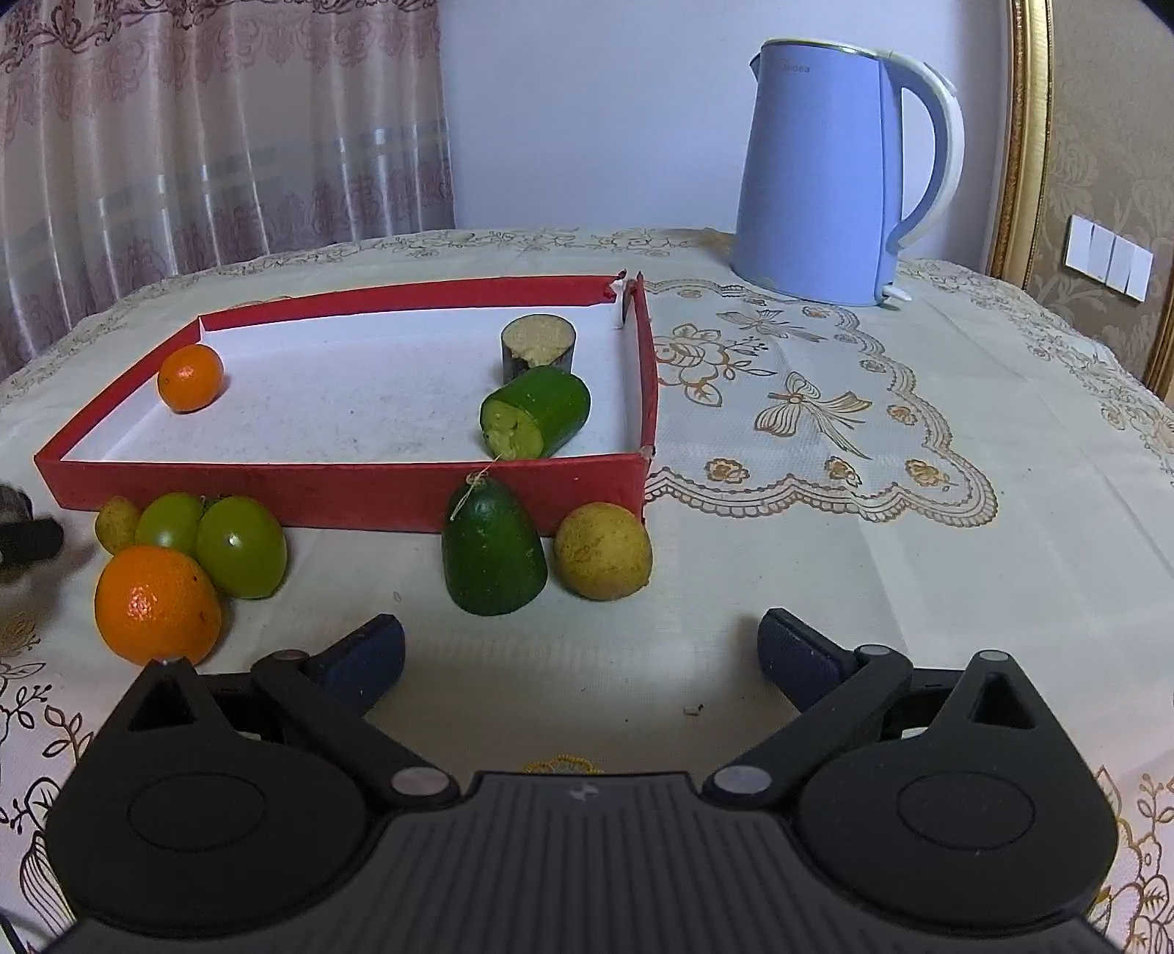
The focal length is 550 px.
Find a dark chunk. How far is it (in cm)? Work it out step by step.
Location: (538, 346)
Edge pixels: (501, 349), (575, 346)
Apparent span = √((575 − 501)² + (349 − 346)²) = 74 px
Actual span ≈ 3.3 cm
Depth = focal length × actual span / apparent span = 550 × 3.3 / 74 = 24.5 cm
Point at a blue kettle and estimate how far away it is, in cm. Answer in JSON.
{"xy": [830, 177], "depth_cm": 34.9}
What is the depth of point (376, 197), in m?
1.105
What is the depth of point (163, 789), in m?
0.044
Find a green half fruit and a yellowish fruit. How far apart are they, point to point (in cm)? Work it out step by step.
Green half fruit: pixel (494, 558), depth ≈ 15.0 cm
Yellowish fruit: pixel (604, 552), depth ≈ 15.3 cm
Offset in the image plane ≈ 3.1 cm
Depth offset = 15.3 − 15.0 = 0.3 cm
Distance = √(offset in the image plane² + depth offset²) = √(3.1² + 0.3²) = 3.1 cm
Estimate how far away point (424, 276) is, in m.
0.452
